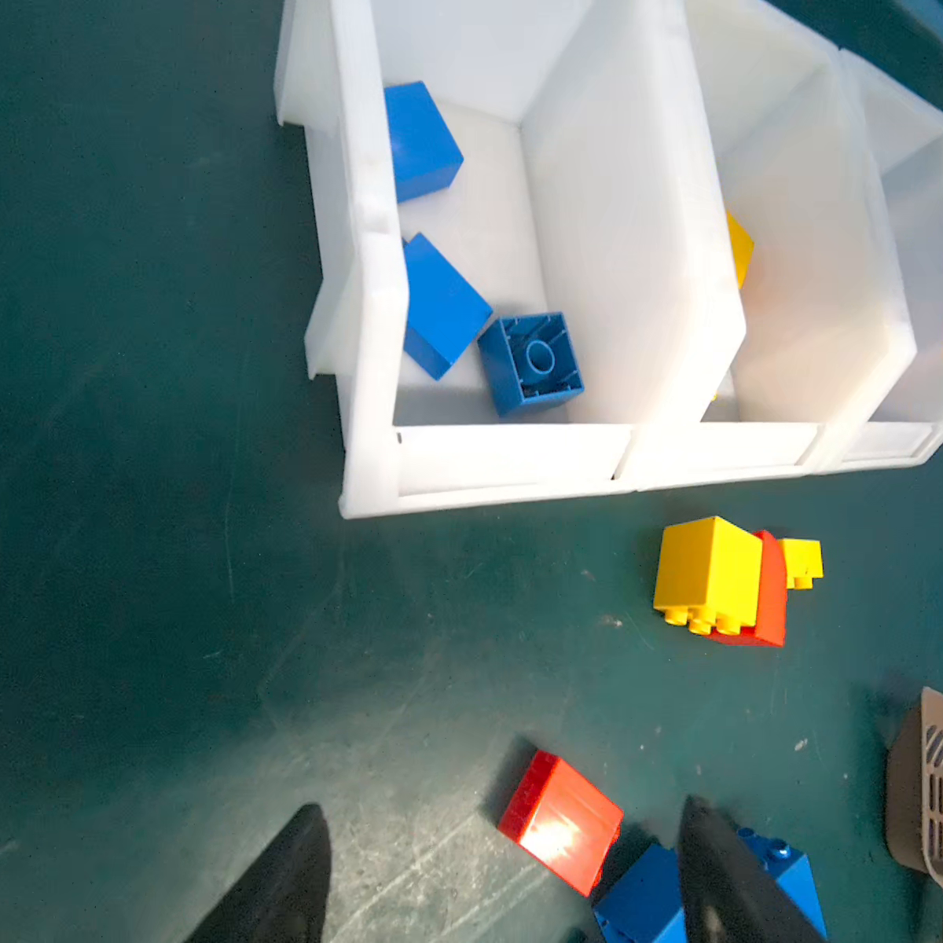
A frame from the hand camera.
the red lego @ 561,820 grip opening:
0.041 m
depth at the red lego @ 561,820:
0.192 m
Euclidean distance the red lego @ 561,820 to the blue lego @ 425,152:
0.238 m
